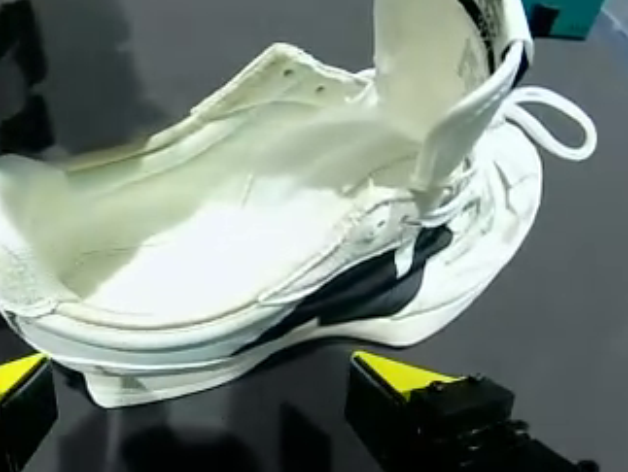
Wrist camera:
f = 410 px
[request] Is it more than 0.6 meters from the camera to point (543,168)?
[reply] No
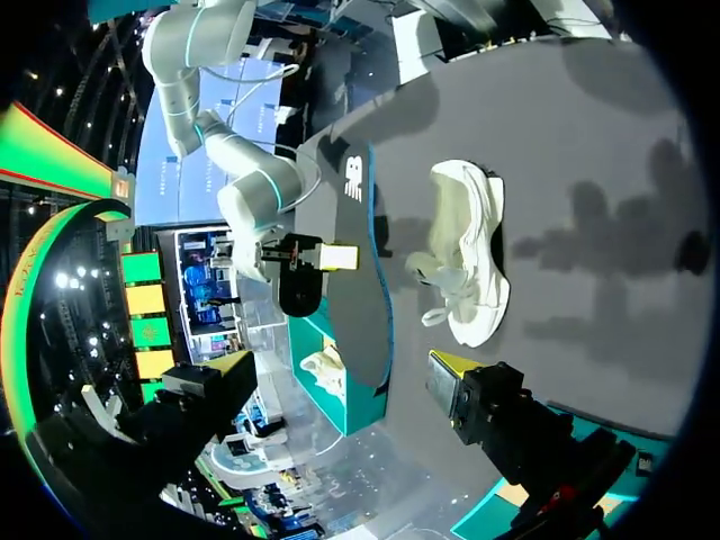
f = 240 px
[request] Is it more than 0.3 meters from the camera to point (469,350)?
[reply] Yes
